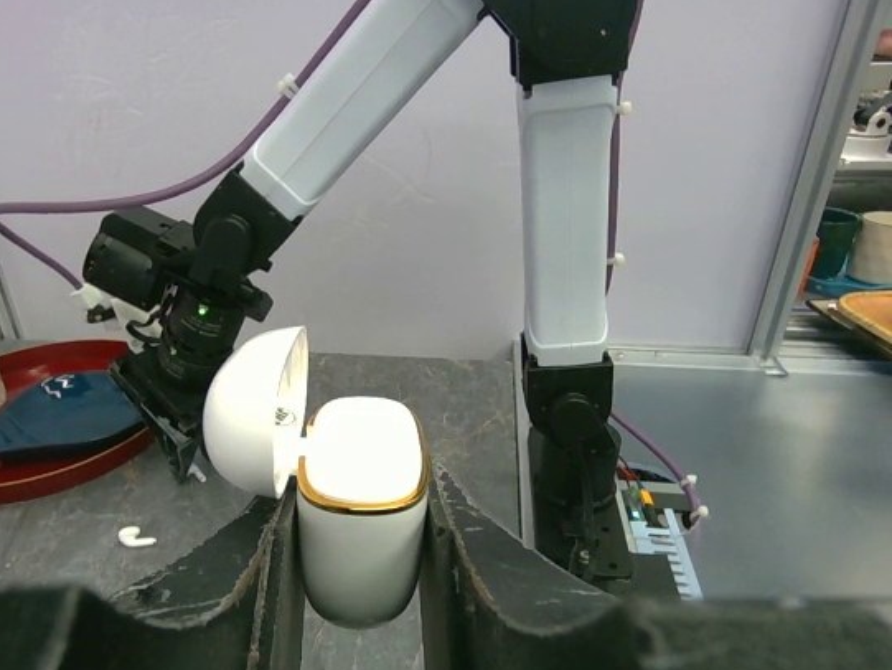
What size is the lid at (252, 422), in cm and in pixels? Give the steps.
Real size ≈ 3.2 cm
Endpoints: (243, 490), (264, 334)
Apparent size = √((264 − 243)² + (490 − 334)²) = 157 px
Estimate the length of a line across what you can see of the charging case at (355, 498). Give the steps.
Real size ≈ 5.7 cm
Endpoints: (246, 344), (415, 584)
Apparent size = √((415 − 246)² + (584 − 344)²) = 294 px
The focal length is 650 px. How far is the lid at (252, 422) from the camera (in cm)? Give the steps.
Depth = focal length × real size / apparent size = 650 × 3.2 / 157 = 13.2 cm
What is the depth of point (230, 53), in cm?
71.2
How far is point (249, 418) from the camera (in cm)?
12.1
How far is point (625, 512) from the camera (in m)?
0.551
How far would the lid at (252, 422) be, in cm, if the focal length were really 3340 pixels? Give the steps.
Depth = focal length × real size / apparent size = 3340 × 3.2 / 157 = 68.1 cm
